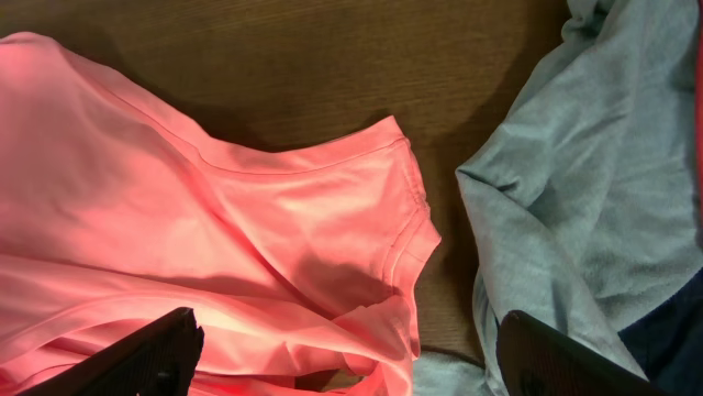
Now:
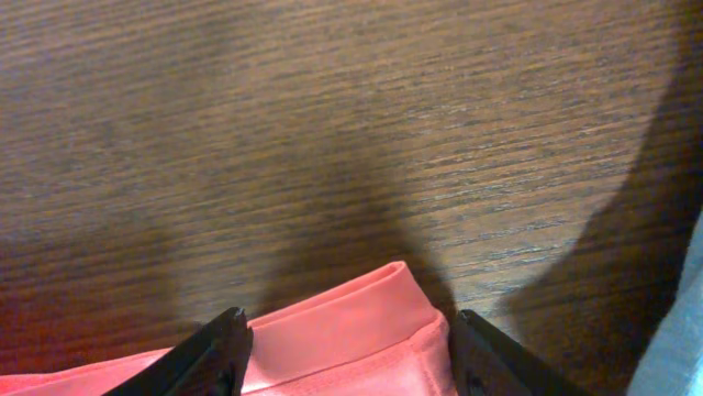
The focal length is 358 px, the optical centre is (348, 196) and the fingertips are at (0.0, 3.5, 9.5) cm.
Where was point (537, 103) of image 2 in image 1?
[458, 56]
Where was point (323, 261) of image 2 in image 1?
[357, 118]
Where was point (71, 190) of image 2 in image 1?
[252, 84]
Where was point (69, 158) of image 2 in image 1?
[252, 71]
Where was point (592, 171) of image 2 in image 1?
[480, 87]
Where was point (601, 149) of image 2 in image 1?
[485, 78]
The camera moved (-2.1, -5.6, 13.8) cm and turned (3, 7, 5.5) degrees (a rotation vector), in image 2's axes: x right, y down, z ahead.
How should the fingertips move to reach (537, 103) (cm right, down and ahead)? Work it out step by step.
In image 1: (458, 56)
Lens distortion: small
Without the rotation = (458, 56) rotated by (-3, -7, -5.5) degrees = (398, 73)
Disparity in x = 398 - 537 = -139 px
Pixels from centre = 398 - 348 = 50 px
Depth = (focal length × move right - pixels from centre × move ahead) / disparity = (358 × (-2.1) - 50 × 13.8) / (-139) = (-751.8 - 690) / (-139) = -1441.8 / (-139) = 10.4 cm
Right of the camera = (x - centre x) × depth / focal length = (537 - 348) × 10.4 / 358 = 5.5 cm
Down from the camera = (y - centre y) × depth / focal length = (103 - 196) × 10.4 / 358 = -2.7 cm
From the fingertips = (right, down, depth) - fingertips = (5.5, -2.7, 10.4) - (0.0, 3.5, 9.5) = (5.5, -6.2, 0.9) cm
Would closing now pinch that exact spot? no
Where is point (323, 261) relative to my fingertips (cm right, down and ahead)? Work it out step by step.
In image 1: (357, 118)
Lens distortion: small
Without the rotation = (357, 118) rotated by (-3, -7, -5.5) degrees = (307, 139)
Disparity in y = 139 - 261 = -122 px
Pixels from centre = 139 - 196 = -57 px
Depth = (focal length × move down - pixels from centre × move ahead) / disparity = (358 × (-5.6) - (-57) × 13.8) / (-122) = (-2004.8 - (-786.6)) / (-122) = -1218.2 / (-122) = 10.0 cm
Right of the camera = (x - centre x) × depth / focal length = (323 - 348) × 10.0 / 358 = -0.7 cm
Down from the camera = (y - centre y) × depth / focal length = (261 - 196) × 10.0 / 358 = 1.8 cm
From the fingertips = (right, down, depth) - fingertips = (-0.7, 1.8, 10.0) - (0.0, 3.5, 9.5) = (-0.7, -1.7, 0.5) cm
Would closing now pinch that exact spot? maybe
